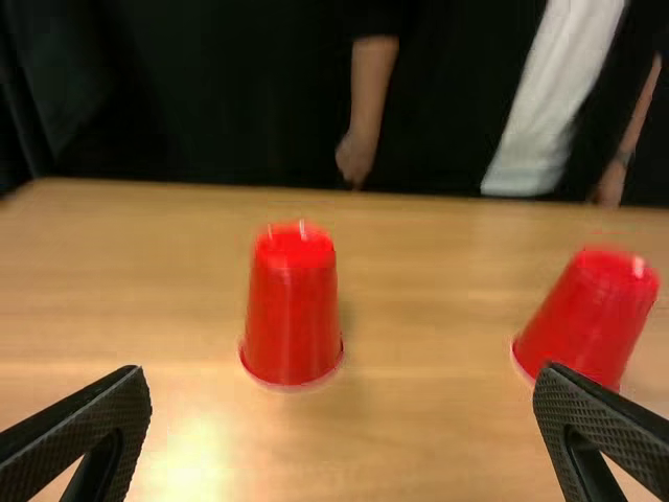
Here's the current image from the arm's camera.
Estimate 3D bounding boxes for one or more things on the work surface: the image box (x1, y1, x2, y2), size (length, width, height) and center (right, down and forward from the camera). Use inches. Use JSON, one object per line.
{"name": "red plastic cup", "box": [240, 222, 343, 386], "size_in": [2.9, 2.8, 4.4], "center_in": [-1.2, 2.0, 13.1]}

